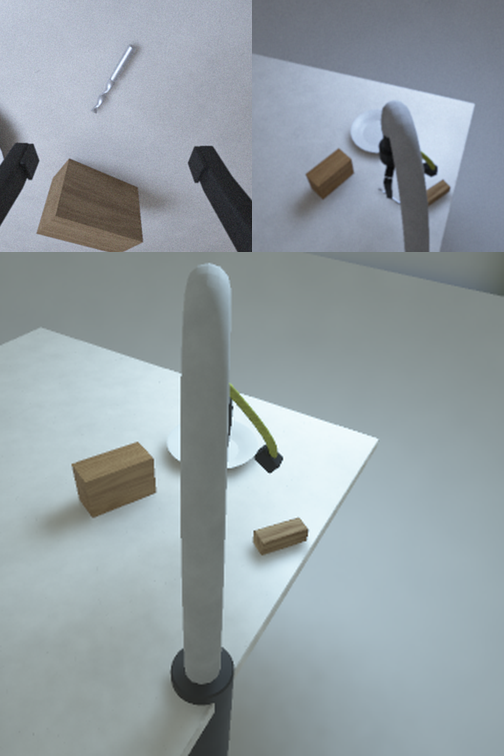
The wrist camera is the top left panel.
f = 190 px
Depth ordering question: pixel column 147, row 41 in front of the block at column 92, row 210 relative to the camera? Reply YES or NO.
YES
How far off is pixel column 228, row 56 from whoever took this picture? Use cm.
20.3 centimetres
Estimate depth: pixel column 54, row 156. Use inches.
11.4 inches
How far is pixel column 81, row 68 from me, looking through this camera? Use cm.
20.2 centimetres
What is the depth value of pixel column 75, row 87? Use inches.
8.5 inches
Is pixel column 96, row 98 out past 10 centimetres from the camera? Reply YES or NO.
YES
